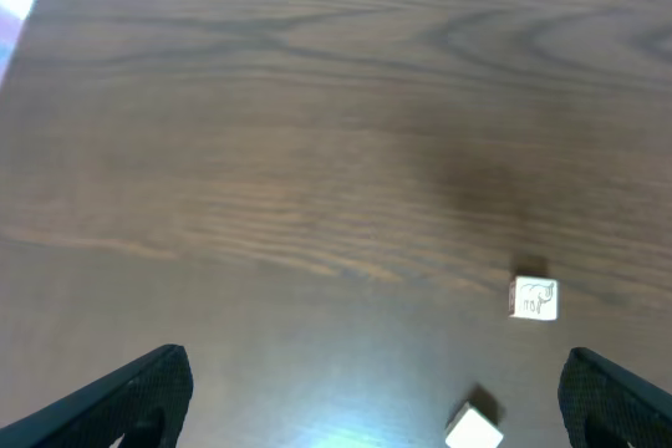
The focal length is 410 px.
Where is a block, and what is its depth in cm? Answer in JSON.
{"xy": [533, 290], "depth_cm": 30.9}
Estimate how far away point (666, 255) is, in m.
0.328
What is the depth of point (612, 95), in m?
0.369
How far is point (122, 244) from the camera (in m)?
0.404
